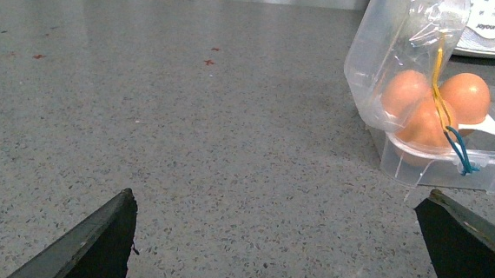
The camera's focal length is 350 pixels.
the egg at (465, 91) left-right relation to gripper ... right
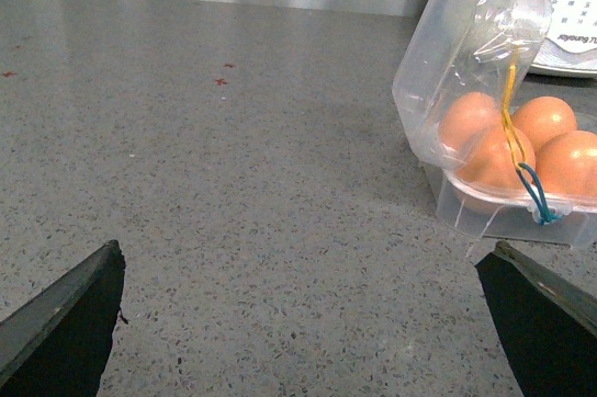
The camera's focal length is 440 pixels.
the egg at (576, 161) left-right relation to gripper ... right
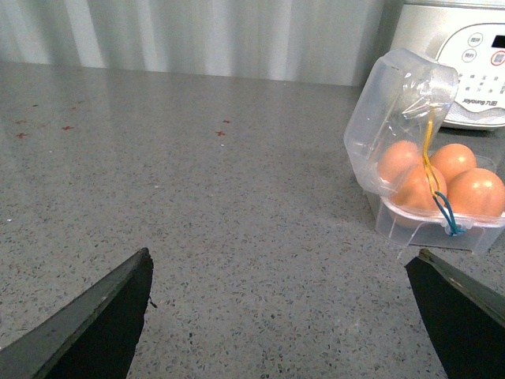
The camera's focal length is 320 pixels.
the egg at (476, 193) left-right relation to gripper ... right
